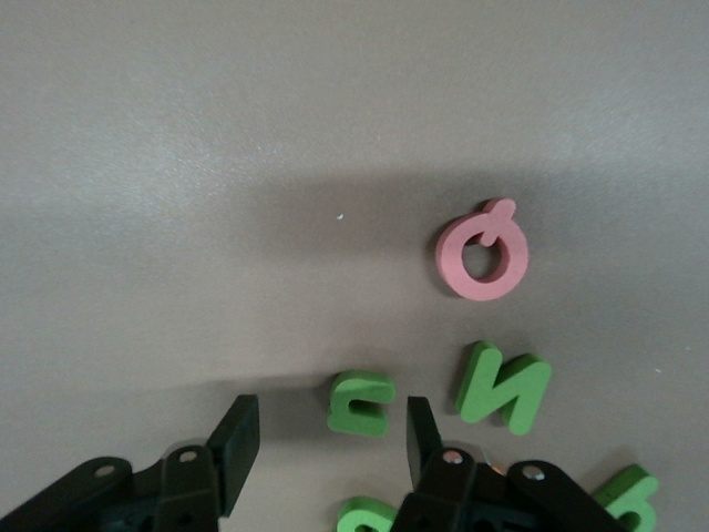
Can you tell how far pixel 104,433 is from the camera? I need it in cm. 17.1 cm
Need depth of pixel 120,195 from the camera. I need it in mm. 155 mm
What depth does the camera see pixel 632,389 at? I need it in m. 0.179 m
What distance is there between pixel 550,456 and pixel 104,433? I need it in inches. 7.3 in
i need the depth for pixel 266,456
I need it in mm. 176 mm
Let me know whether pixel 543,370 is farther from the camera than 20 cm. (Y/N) N
